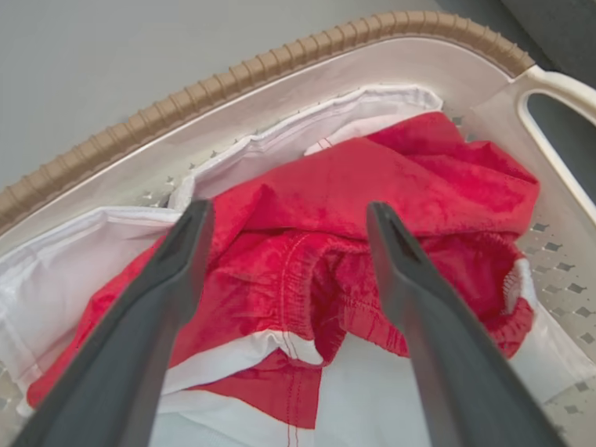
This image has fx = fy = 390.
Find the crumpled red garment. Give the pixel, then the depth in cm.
(372, 188), 19.5 centimeters
